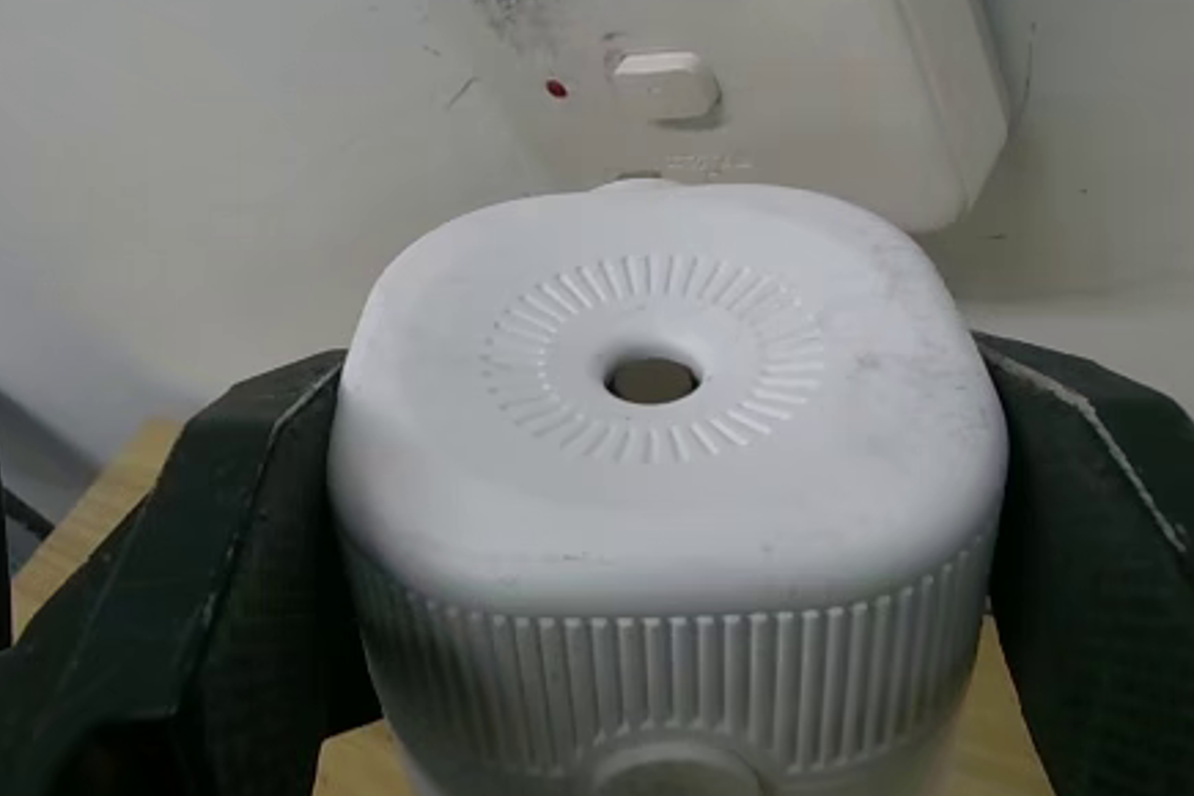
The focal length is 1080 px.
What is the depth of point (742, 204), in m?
0.111
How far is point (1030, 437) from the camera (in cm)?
8.4
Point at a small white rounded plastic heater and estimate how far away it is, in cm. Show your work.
Location: (665, 459)
Endpoints: (344, 537), (992, 537)
Size in pixels = 992 - 344 = 648 px
Physical size ≈ 4.8 cm
Depth = focal length × physical size / size in pixels = 1080 × 4.8 / 648 = 8.0 cm
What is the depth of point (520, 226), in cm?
11.2
